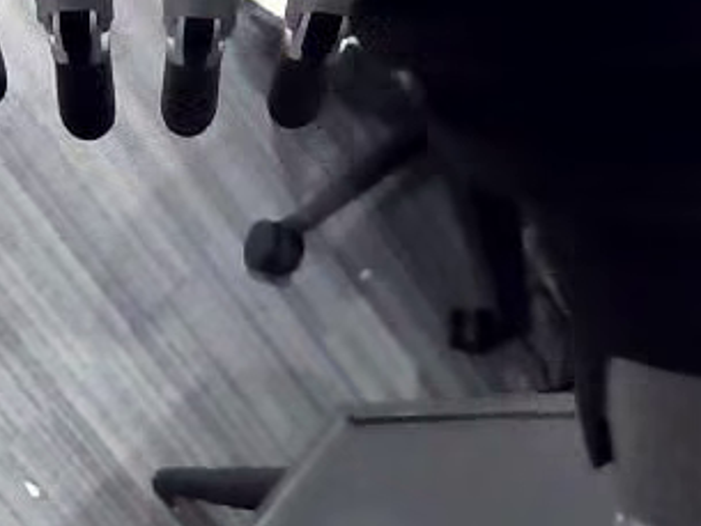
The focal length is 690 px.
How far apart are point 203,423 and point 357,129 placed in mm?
401

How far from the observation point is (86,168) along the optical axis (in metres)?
0.627

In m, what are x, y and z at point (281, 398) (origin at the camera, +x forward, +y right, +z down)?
(0.737, -0.075, 0.142)

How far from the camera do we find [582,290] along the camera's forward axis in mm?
70

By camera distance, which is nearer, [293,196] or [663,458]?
[663,458]

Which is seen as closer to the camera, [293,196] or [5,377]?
[5,377]

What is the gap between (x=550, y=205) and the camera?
6.5cm

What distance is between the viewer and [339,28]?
149 millimetres

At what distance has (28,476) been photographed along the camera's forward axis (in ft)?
1.849

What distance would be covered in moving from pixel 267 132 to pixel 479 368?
0.409m

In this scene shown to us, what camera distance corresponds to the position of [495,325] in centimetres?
86.3

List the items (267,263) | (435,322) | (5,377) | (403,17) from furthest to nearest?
(435,322)
(267,263)
(5,377)
(403,17)

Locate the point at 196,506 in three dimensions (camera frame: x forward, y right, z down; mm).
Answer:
(659, -148, 232)

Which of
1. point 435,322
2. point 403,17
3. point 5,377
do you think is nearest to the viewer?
point 403,17

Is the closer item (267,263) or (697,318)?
(697,318)

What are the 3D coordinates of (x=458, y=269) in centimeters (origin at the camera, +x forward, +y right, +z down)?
(93.8, 13.4, 0.7)

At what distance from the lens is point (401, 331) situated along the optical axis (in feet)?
2.815

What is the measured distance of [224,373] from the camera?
2.285 feet

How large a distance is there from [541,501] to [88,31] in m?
0.282

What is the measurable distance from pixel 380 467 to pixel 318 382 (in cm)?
35.0

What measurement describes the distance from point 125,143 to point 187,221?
0.101m

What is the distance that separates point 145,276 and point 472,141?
2.055 ft

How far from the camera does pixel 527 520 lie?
327 millimetres
